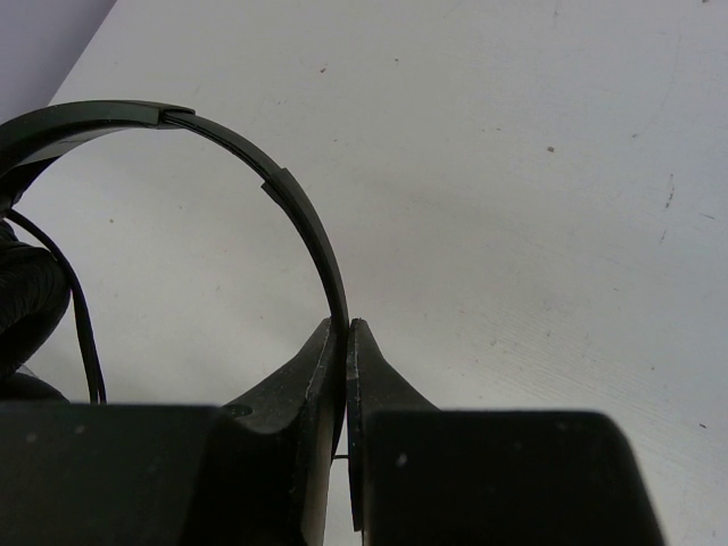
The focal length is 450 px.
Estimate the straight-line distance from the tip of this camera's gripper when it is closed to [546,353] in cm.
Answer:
28.8

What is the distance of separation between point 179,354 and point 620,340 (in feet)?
1.431

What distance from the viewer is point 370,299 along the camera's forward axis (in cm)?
44.2

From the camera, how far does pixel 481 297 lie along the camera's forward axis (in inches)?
16.18

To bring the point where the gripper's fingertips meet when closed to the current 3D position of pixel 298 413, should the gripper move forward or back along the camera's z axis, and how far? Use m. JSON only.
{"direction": "back", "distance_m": 0.077}

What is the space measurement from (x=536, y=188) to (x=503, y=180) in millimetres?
32

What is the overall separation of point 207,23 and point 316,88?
0.755 feet

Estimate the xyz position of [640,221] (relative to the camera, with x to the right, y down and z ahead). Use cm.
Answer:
(24.4, -5.2, 38.9)

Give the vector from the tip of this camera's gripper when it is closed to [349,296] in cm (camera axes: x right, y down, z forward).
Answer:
(-0.8, 0.0, 30.0)

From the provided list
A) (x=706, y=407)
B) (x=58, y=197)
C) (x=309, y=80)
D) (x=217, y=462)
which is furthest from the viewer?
(x=58, y=197)

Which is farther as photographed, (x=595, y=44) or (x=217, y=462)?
(x=595, y=44)

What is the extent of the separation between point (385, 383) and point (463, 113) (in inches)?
17.30

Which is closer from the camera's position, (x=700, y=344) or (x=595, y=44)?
(x=700, y=344)

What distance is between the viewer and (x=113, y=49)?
672 mm

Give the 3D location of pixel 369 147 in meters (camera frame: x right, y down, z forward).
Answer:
(0.005, -0.146, 0.491)

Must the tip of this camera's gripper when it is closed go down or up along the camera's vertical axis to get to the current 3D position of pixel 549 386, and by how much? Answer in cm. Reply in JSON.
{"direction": "down", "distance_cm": 7.3}

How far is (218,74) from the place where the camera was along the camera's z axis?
0.591m

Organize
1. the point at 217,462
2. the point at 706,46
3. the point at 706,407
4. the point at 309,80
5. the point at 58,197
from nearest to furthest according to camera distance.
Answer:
the point at 217,462, the point at 706,407, the point at 706,46, the point at 309,80, the point at 58,197

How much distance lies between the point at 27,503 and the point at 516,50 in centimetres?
54.4

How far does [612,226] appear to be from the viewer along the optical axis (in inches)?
15.53

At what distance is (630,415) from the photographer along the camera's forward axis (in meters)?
0.352

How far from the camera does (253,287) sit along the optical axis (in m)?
0.485

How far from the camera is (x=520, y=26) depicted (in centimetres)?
47.8

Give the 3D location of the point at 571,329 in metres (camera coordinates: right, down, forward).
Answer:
(0.178, 0.043, 0.382)

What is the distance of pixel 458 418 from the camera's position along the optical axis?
0.111 ft

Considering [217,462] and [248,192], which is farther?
[248,192]

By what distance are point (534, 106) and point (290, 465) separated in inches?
18.81
